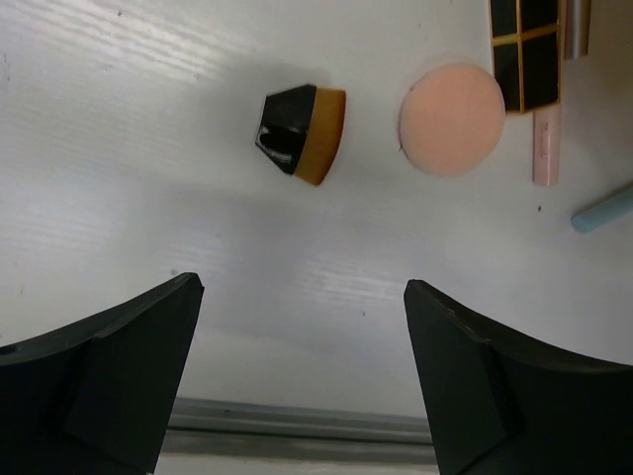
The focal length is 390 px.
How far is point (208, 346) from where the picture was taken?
231 millimetres

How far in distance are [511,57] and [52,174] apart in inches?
9.07

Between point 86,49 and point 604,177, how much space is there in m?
0.30

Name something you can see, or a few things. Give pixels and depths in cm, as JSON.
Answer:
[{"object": "round peach sponge", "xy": [452, 119], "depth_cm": 20.4}, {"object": "black square compact", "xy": [524, 54], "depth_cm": 18.8}, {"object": "blue stick", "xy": [603, 210], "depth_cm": 24.9}, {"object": "pink tube", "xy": [547, 148], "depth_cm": 22.2}]

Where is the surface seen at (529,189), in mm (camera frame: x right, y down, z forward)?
(132, -32, 240)

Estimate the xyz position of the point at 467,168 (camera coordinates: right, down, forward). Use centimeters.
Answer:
(8.5, -4.1, 21.9)

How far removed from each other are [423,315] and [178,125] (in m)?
0.14

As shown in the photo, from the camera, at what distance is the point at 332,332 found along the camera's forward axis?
0.25 metres

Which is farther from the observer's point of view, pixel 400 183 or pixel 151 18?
pixel 400 183

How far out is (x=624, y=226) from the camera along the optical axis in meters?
0.27

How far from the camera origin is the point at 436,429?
11.2cm

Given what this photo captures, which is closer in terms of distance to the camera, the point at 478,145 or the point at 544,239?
the point at 478,145

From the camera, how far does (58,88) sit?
0.556 ft

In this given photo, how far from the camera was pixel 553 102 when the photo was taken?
199 mm

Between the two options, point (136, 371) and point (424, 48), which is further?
point (424, 48)

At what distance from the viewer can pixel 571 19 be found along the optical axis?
19.8 cm

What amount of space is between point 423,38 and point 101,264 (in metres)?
0.20

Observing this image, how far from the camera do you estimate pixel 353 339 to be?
0.827ft
